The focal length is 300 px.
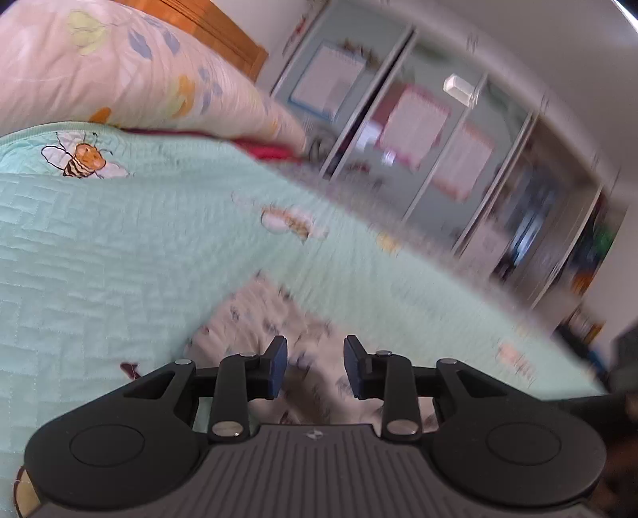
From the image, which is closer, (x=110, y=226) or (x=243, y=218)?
(x=110, y=226)

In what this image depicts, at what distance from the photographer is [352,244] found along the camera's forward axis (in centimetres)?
58.9

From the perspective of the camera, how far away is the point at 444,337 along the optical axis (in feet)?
1.399

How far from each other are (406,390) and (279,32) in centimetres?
225.5

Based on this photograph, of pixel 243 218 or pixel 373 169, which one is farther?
pixel 373 169

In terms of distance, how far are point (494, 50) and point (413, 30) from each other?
757 millimetres

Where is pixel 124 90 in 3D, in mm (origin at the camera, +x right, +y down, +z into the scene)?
(-258, -245, 284)

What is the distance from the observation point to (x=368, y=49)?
191.9cm

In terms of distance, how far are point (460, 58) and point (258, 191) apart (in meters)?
2.486

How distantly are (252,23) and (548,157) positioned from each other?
3.117 metres

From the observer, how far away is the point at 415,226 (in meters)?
2.422

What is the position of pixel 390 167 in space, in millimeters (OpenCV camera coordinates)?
(629, -841, 2275)

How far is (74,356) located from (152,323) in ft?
0.208

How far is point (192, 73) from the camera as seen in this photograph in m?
0.422

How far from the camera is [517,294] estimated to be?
272.7 cm

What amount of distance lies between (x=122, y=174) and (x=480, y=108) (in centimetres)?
265.6

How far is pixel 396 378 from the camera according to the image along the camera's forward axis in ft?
0.272

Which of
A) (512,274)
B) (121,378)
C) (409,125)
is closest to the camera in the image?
(121,378)

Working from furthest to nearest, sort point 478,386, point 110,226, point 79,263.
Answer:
point 110,226
point 79,263
point 478,386

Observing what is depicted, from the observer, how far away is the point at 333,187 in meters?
1.291

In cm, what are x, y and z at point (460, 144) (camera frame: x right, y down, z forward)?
(123.0, -106.1, 210.7)

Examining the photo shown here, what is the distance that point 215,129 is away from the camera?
0.641 m

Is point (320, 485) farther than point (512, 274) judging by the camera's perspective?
No
